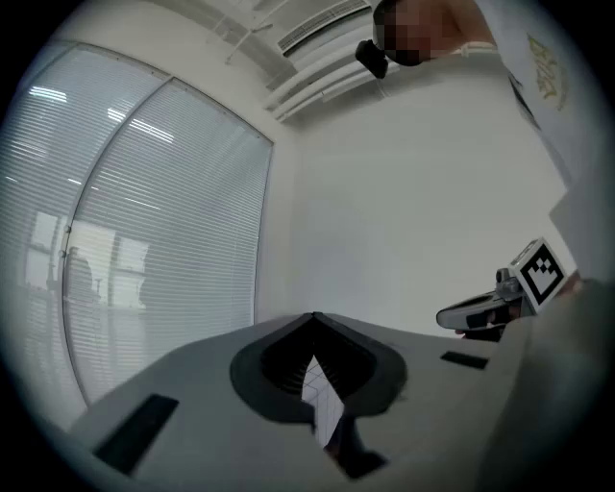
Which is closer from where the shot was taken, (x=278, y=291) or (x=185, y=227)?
(x=185, y=227)

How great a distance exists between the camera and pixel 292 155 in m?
1.39

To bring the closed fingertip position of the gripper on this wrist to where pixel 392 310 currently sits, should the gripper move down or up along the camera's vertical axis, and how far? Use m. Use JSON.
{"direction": "down", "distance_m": 0.310}

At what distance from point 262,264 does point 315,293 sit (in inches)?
16.92

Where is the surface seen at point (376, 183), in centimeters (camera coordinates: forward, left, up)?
(87.7, -45.0, 41.7)

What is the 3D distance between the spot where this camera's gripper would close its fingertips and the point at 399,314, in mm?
807

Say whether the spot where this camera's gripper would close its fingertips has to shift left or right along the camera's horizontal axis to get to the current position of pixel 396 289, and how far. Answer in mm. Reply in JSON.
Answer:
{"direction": "right", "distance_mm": 472}

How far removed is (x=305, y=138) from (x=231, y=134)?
2.800 ft

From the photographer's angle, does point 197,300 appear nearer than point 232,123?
Yes

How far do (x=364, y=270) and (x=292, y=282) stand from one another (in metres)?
0.58

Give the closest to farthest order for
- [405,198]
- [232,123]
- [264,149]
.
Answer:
[405,198], [232,123], [264,149]

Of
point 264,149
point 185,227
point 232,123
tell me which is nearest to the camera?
point 185,227

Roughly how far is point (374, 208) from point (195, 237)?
1.08 meters

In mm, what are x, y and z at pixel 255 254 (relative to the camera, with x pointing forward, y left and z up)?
(991, 381, -64)

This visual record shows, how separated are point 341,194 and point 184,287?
115.1cm

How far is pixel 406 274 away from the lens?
0.69m

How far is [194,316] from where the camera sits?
2.033ft

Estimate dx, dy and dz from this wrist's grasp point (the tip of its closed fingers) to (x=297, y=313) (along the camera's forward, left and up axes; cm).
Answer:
(94.8, 9.7, -47.8)

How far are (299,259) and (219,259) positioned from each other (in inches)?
22.89

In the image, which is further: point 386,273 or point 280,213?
point 280,213

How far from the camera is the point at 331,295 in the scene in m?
0.93

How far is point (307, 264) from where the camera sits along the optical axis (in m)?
1.08

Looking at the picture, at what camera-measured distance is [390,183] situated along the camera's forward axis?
81.8 centimetres

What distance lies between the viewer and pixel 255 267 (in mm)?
981

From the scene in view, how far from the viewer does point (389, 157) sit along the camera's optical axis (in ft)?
2.75

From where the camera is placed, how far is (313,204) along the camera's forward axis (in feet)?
3.81

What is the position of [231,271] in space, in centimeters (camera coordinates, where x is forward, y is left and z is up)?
(83.9, 48.8, -16.5)
